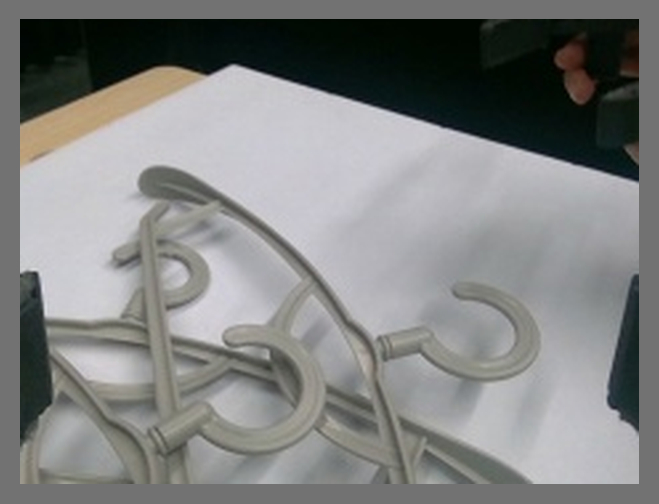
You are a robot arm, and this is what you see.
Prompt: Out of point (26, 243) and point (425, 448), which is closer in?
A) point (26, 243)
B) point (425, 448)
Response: B

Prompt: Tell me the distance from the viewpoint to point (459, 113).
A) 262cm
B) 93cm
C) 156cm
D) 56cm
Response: B

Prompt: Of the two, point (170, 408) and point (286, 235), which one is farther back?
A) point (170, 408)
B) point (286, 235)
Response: B

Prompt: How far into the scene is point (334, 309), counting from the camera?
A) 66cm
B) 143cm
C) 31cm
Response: C

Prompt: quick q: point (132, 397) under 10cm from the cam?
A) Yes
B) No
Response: B

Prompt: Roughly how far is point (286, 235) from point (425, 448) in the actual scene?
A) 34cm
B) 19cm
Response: B

